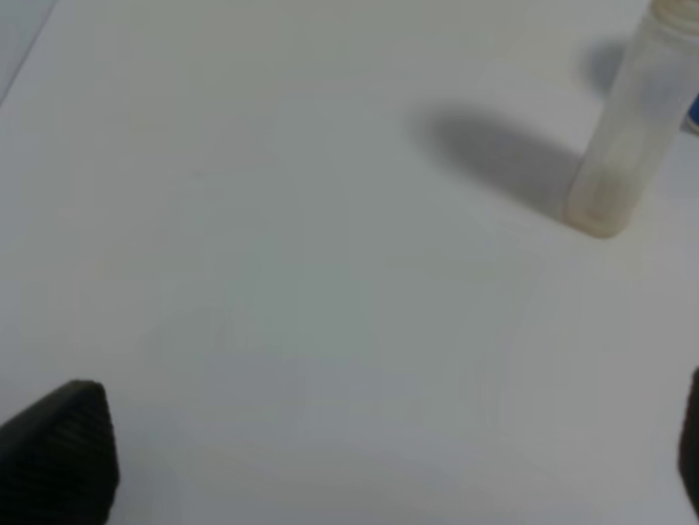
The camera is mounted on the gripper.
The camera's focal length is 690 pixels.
Prompt: camera to pixel (72, 313) distance pls
I need it in millimetres.
Response: 384

Prompt: Could you estimate how far pixel (386, 88) is from the camera? I need it in millimetres.
Response: 519

Prompt: Let me check the distance from pixel (243, 245) to pixel (648, 320). I need it in millimetres.
Response: 241

Prompt: From the camera, how far is pixel (634, 333)? I need it in millimetres.
Response: 395

Prompt: Find the distance between pixel (698, 432) and the camera. I need it in millimetres.
Response: 117

Prompt: How long would a straight line from pixel (583, 54) to pixel (698, 432) be? I need it in millimetres.
Response: 496

